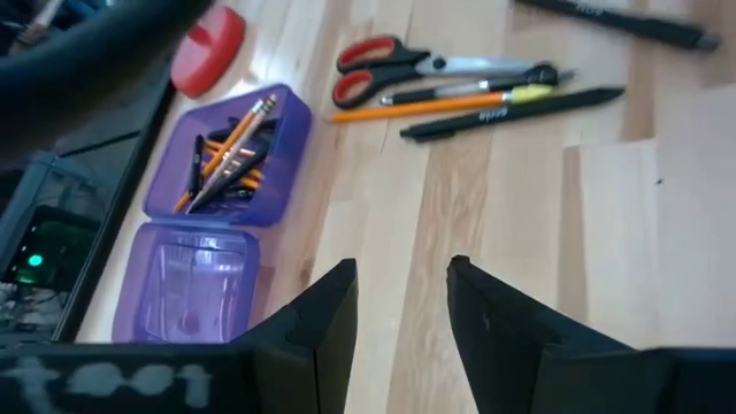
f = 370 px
Operator: How far across, left or right, is the slim black pen seen at [683, 35] from the jaws? A rough figure will do.
Robot: The lateral offset of the slim black pen seen at [683, 35] from the gripper fingertips is 0.16 metres to the right.
Operator: How far across, left or right, is the orange pencil seen at [524, 93] from the jaws? A rough figure will do.
Robot: The lateral offset of the orange pencil seen at [524, 93] from the gripper fingertips is 0.09 metres to the right.
Operator: In the wrist camera's image, what's the vertical gap between the slim black pen seen at [683, 35] and the gripper's pointing direction? A rough figure will do.
Robot: Aligning the fingers with the slim black pen seen at [683, 35], as seen in the wrist camera, takes a vertical move of 0.08 metres up.
Operator: Give the along-axis distance from the fingertip plane to the orange pencil seen at [524, 93]. A rough figure will do.
Robot: Only counting the approach direction, the orange pencil seen at [524, 93] is forward of the fingertip plane by 0.16 metres.
Operator: How far up or down in the gripper frame must the TCP shift to be aligned with the orange pencil seen at [524, 93]? A rough figure will do.
Robot: In the wrist view, the vertical jog that puts the tool tip in line with the orange pencil seen at [524, 93] is 0.04 metres up.
Operator: Tell me the distance from the viewpoint to the slim black pen seen at [683, 35]. A rough figure will do.
Robot: The z-distance from the camera to the slim black pen seen at [683, 35] is 0.20 metres.
